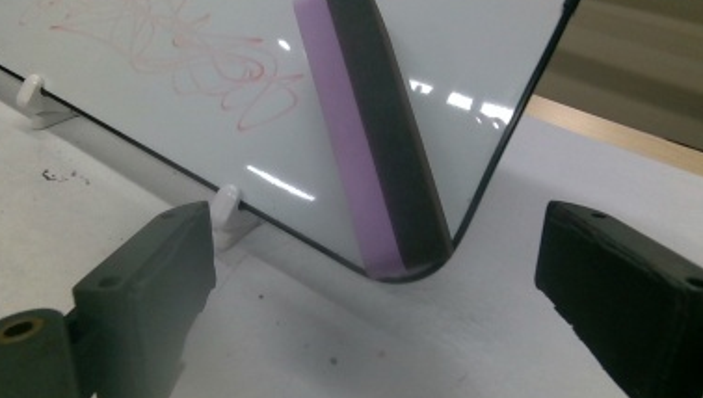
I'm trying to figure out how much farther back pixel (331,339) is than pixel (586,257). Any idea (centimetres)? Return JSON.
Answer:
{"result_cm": 10.1}
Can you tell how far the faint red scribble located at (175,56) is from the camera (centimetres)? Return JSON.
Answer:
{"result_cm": 22.1}
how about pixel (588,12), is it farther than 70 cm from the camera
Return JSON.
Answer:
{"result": true}
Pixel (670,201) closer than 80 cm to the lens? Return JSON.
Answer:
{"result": true}
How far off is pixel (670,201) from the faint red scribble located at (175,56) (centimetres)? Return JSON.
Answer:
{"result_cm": 35.3}
